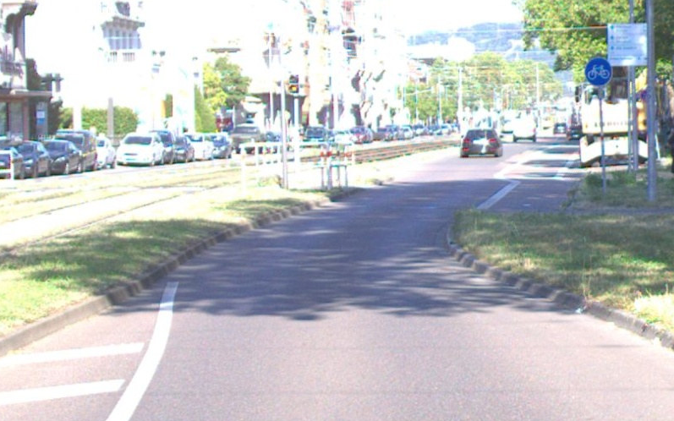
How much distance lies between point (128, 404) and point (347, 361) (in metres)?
3.60

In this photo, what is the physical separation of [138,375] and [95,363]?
2.83ft

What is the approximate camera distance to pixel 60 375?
20.7 meters

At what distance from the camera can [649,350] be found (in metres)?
23.0

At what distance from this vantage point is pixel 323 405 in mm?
18048

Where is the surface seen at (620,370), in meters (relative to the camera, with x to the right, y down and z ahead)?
(2.00, 1.13, 20.46)

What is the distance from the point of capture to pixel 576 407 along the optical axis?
1774 centimetres

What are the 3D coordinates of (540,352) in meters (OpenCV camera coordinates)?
(1.59, 1.10, 22.53)

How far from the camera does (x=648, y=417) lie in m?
17.0

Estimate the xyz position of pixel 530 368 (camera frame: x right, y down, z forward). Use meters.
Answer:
(1.41, 1.14, 21.00)

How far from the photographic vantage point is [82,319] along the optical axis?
2509 centimetres

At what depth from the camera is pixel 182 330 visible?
2609 centimetres

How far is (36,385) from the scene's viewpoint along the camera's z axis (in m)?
19.7

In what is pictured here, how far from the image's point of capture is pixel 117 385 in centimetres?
1967
